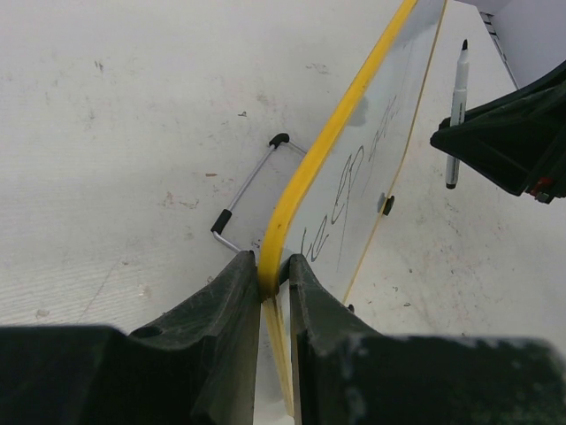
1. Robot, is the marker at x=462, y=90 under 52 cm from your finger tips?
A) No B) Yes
B
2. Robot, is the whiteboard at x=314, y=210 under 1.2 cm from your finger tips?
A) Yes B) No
B
